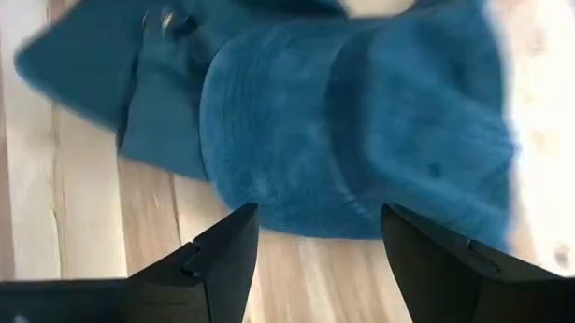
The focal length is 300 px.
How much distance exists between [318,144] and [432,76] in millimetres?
77

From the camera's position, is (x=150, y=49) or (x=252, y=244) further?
(x=150, y=49)

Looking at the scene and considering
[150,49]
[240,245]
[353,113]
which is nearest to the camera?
[240,245]

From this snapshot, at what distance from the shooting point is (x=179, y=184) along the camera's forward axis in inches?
9.16

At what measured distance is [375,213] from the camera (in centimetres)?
17.4

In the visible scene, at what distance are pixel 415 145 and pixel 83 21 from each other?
0.240 meters

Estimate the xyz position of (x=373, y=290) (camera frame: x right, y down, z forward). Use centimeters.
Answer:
(6.0, 9.1, 20.9)

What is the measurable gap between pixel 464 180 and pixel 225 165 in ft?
0.441

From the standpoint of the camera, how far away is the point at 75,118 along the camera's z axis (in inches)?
9.74

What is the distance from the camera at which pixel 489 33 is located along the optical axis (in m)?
0.179

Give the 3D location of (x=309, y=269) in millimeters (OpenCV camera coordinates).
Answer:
(16, 77, 215)

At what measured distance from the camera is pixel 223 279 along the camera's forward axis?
6.8 centimetres

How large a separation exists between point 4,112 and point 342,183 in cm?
27.9

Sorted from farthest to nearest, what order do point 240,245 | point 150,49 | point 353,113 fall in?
point 150,49 > point 353,113 > point 240,245

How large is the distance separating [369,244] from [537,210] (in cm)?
11.8

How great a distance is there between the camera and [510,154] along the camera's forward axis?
0.174 meters

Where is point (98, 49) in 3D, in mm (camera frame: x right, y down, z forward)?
(-133, -79, 217)

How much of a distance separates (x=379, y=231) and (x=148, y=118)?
6.07 inches

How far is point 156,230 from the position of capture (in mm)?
231

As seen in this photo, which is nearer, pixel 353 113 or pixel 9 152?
pixel 353 113

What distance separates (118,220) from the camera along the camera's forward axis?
23.5 centimetres

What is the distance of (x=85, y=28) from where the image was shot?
0.721 ft

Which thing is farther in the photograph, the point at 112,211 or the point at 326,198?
the point at 112,211
